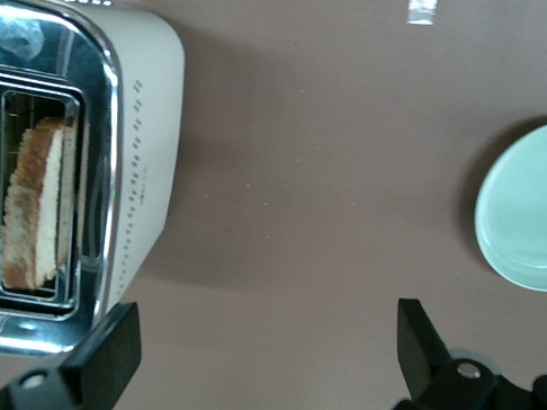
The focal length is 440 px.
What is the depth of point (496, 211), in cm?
47.0
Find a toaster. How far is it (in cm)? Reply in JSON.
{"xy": [59, 87], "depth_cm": 25.2}
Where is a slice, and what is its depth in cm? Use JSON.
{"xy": [30, 264], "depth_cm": 24.6}
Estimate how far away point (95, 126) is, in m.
0.261
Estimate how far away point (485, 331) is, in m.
0.525
